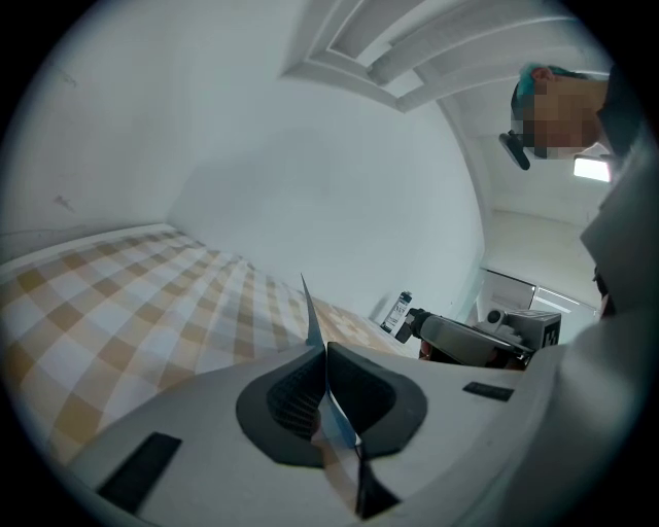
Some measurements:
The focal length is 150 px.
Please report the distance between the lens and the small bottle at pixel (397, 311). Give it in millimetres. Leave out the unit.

819

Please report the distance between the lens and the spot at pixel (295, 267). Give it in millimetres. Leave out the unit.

596

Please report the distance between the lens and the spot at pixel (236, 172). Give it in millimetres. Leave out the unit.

426

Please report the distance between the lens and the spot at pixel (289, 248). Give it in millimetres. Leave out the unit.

570

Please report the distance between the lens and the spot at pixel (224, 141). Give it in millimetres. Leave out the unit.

379

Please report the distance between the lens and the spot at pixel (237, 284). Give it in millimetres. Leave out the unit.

342

